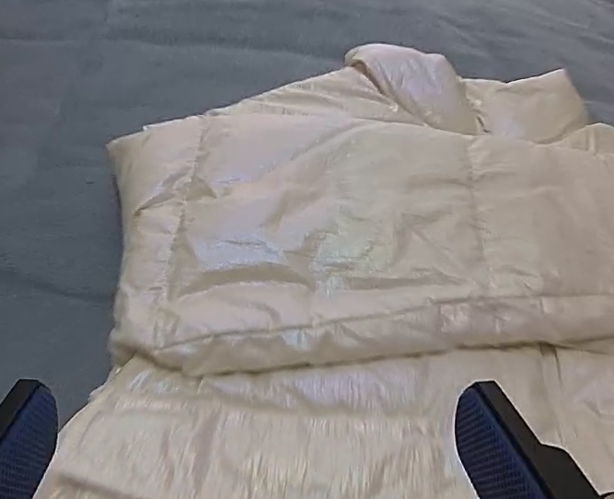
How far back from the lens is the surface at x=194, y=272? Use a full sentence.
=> The distance from the camera to the surface at x=194, y=272 comes out to 308 millimeters.
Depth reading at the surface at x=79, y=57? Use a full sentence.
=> The surface at x=79, y=57 is at a depth of 547 millimeters.
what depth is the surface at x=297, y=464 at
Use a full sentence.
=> The z-distance from the camera to the surface at x=297, y=464 is 256 millimeters.
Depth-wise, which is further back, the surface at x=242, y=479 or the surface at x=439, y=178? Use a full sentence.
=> Of the surface at x=242, y=479 and the surface at x=439, y=178, the camera is farther from the surface at x=439, y=178.
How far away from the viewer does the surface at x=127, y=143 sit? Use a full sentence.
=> As far as I can tell, the surface at x=127, y=143 is 384 millimeters from the camera.
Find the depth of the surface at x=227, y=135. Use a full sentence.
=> The depth of the surface at x=227, y=135 is 372 millimeters.
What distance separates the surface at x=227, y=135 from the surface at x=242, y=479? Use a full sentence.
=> Taking depth into account, the surface at x=227, y=135 and the surface at x=242, y=479 are 222 millimeters apart.
